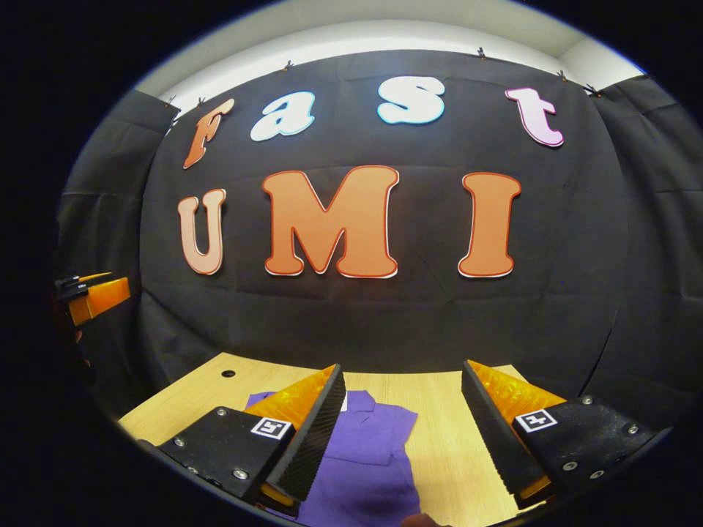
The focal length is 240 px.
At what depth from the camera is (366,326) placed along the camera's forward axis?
641 mm

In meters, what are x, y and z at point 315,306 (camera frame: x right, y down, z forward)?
(-0.102, 0.134, 0.643)

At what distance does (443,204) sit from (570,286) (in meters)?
0.53

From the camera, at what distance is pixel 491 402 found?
76 millimetres

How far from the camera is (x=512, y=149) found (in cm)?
45.8

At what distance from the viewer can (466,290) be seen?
57.0cm

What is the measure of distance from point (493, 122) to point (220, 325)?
1.14 meters

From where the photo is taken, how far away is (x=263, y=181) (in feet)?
1.91

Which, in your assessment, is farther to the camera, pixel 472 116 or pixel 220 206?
pixel 220 206

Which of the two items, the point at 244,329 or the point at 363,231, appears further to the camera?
the point at 244,329

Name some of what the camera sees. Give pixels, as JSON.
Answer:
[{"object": "garment", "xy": [370, 454]}]

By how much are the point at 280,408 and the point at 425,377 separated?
0.71 meters

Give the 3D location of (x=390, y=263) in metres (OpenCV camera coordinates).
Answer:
(0.096, 0.001, 0.571)

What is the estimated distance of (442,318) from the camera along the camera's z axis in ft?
1.97

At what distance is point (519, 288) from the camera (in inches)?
21.45

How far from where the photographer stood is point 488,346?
0.61 meters

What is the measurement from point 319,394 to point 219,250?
68.3cm
